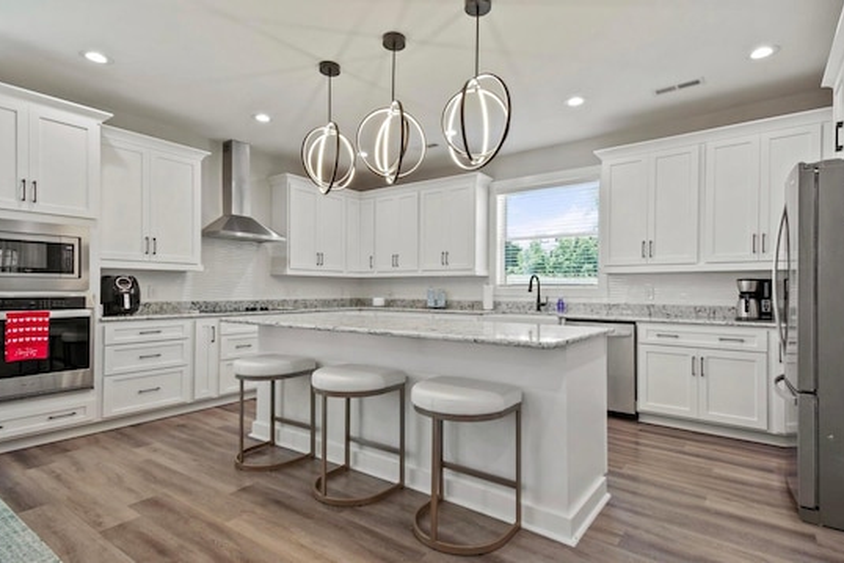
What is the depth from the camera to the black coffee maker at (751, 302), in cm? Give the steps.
Edges: (754, 278), (754, 320)
True size across the view ~ 33.3 cm
Size in the image = 320 - 278 = 42 px
Focal length ~ 480 px
Distance = focal length * true size / size in the image = 480 * 33.3 / 42 = 380.6 cm
